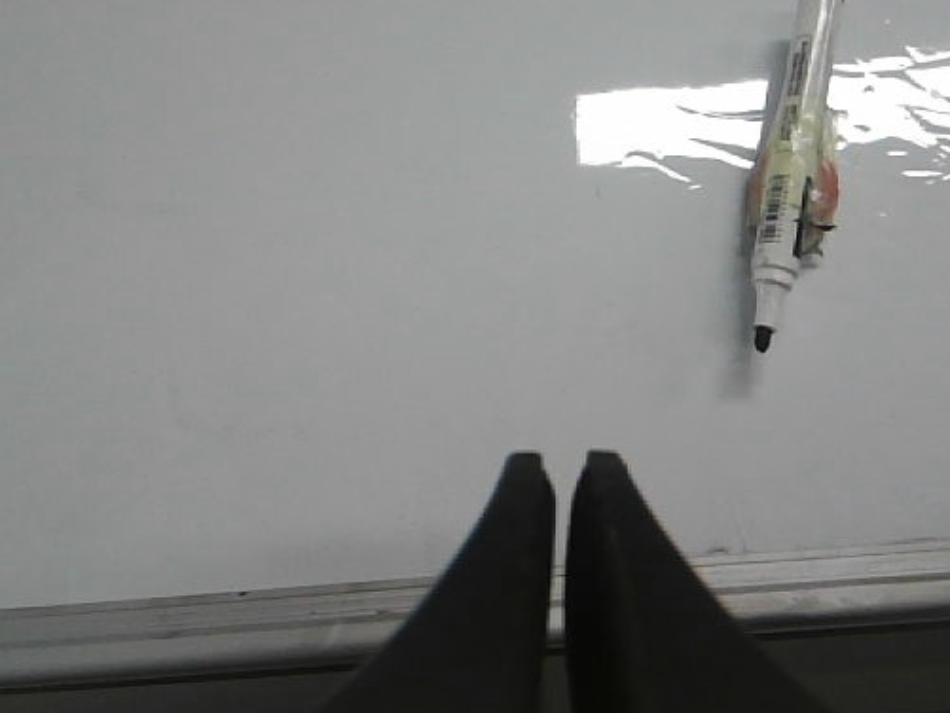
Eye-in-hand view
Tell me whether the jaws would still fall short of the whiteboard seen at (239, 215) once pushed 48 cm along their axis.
No.
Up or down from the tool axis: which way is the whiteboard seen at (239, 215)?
You'd move down.
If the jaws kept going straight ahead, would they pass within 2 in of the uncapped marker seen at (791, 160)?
No.
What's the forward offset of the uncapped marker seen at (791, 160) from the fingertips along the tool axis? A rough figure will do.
Something like 19 cm.
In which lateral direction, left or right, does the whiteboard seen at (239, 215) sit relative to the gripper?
Left, no doubt.
